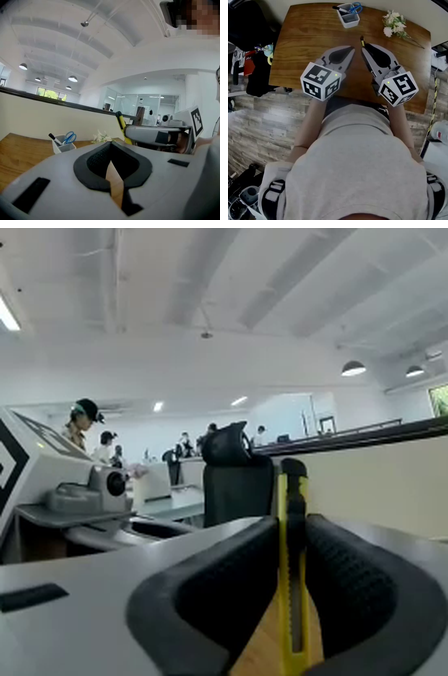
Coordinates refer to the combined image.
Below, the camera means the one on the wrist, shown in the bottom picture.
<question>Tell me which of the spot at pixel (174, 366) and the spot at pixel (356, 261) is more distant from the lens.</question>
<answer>the spot at pixel (174, 366)</answer>
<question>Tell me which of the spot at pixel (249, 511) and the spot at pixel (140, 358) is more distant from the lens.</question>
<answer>the spot at pixel (140, 358)</answer>
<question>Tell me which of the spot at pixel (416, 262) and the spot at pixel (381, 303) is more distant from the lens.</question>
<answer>the spot at pixel (381, 303)</answer>
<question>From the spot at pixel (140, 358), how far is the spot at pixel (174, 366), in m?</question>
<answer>0.63 m</answer>
